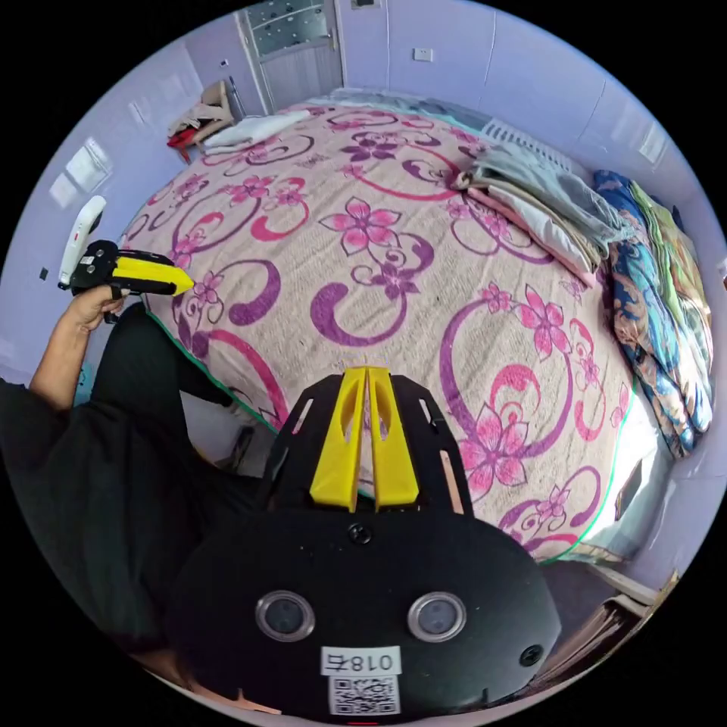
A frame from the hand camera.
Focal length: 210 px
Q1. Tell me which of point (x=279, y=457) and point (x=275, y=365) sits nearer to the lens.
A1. Point (x=279, y=457)

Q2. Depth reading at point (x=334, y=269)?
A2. 0.280 m

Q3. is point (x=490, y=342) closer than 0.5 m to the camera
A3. Yes

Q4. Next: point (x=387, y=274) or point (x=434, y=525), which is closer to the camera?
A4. Point (x=434, y=525)

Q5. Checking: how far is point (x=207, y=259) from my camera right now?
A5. 0.281 m

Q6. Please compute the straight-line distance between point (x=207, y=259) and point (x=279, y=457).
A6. 0.395 m

